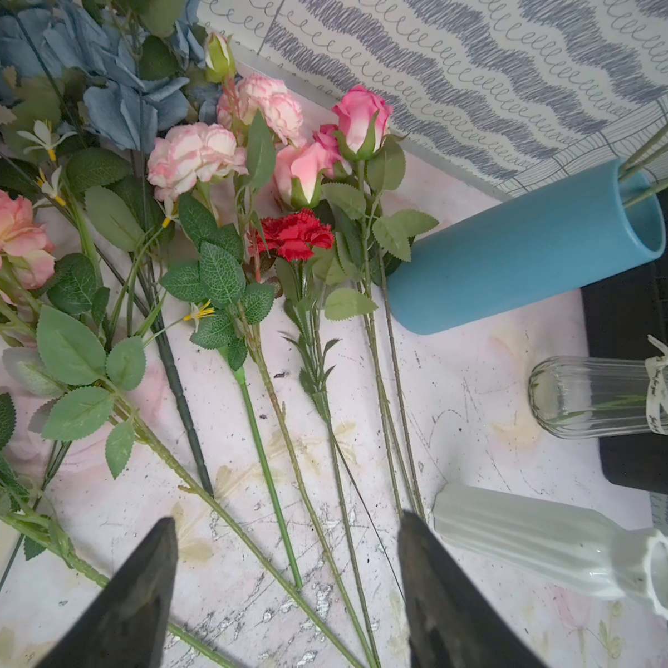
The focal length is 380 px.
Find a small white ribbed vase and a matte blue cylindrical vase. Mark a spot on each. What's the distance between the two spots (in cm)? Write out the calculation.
Small white ribbed vase: pixel (554, 539), depth ≈ 29.6 cm
Matte blue cylindrical vase: pixel (561, 237), depth ≈ 27.0 cm
Offset across the image ≈ 21.8 cm
Depth offset = 29.6 − 27.0 = 2.6 cm
Total distance = √(offset across the image² + depth offset²) = √(21.8² + 2.6²) = 22.0 cm
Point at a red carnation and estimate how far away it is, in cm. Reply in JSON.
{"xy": [298, 232], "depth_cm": 31.0}
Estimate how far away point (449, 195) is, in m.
0.513
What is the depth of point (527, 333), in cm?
54.1
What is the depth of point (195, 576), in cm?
28.6
